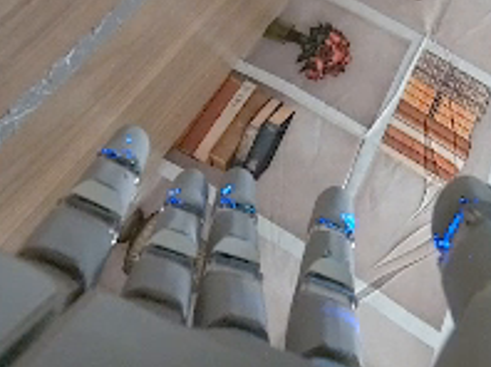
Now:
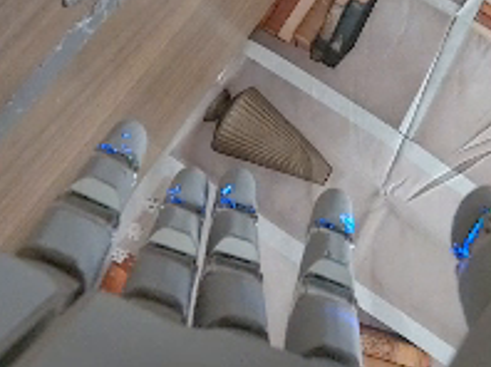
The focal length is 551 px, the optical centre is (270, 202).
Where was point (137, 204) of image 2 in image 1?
hidden
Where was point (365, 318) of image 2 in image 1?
out of view
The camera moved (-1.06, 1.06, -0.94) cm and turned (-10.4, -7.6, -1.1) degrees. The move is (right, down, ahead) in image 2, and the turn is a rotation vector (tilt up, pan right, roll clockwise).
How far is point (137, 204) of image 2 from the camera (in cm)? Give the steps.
In image 1: hidden, so can't triangulate
Estimated depth ≈ 51.6 cm
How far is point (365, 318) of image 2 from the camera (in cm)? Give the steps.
In image 1: out of view, so can't triangulate
Estimated depth ≈ 52.8 cm
